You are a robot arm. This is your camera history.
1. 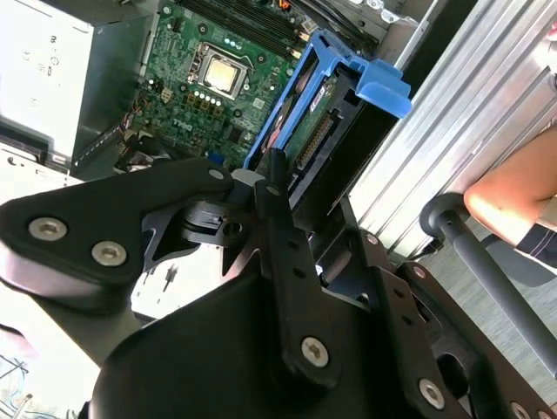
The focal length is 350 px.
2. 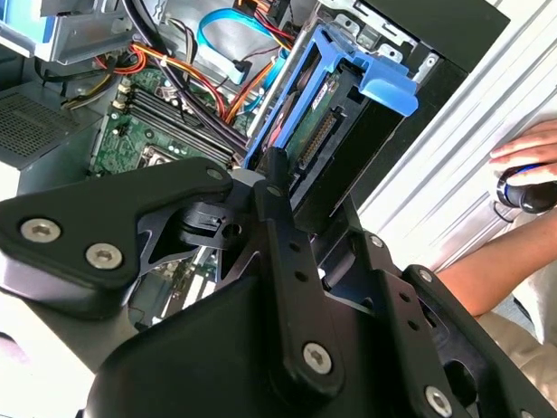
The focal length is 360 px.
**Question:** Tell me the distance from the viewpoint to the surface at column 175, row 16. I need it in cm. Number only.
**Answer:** 35.4

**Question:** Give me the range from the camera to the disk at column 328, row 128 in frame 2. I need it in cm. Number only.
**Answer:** 12.8

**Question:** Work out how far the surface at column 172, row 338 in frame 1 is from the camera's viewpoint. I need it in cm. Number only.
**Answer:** 6.3

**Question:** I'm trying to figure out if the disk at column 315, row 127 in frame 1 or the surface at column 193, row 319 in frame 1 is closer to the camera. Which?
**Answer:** surface at column 193, row 319 in frame 1

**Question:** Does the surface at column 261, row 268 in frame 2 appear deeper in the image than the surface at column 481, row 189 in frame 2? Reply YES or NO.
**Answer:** NO.

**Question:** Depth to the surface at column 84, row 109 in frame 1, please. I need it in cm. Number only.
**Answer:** 31.9

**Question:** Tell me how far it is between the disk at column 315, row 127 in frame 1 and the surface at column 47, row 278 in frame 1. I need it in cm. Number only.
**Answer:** 10.1

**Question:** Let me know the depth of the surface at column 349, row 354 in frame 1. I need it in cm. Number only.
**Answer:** 7.6

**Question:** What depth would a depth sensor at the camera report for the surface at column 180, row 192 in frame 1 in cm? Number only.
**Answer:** 9.5

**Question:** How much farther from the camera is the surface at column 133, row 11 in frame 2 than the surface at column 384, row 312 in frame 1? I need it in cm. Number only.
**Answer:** 18.4

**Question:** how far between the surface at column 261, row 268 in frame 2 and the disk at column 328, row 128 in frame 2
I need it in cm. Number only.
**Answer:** 6.3

